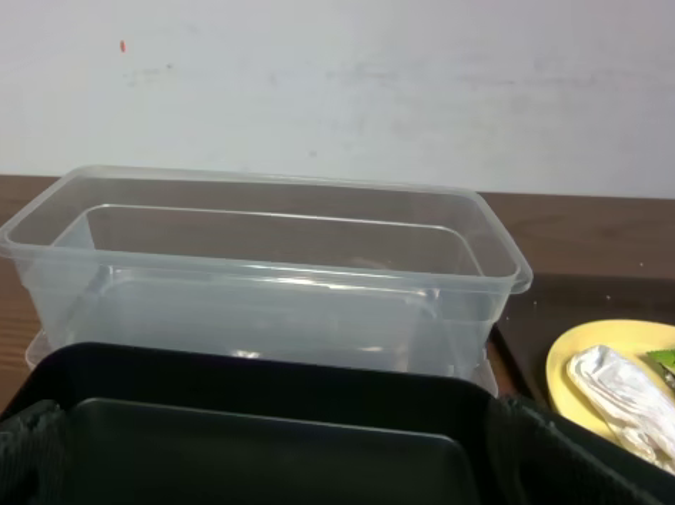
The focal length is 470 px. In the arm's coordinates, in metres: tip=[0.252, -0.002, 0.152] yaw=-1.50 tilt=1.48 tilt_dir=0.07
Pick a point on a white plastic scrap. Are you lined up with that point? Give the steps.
White plastic scrap: pixel (640, 414)
Where the gripper would land if it went straight down: below the picture
Offset right in the picture: about 0.222 m
Offset up in the picture: about 0.120 m
Picture right, in the arm's axes = (cos(yaw), sin(yaw)) = (cos(-1.50), sin(-1.50)) = (0.071, -0.997)
Picture up, in the arm's axes = (-sin(yaw), cos(yaw)) = (0.997, 0.071)
Move = offset right * picture right + offset up * picture up = 0.222 * (0.071, -0.997) + 0.120 * (0.997, 0.071) = (0.135, -0.213) m
Target = tip + move = (0.252, -0.002) + (0.135, -0.213) = (0.387, -0.215) m
Length of the move = sqrt(0.135^2 + (-0.213)^2) = 0.252 m
Lined up (within 0.02 m)? 0.252 >= 0.02, so no
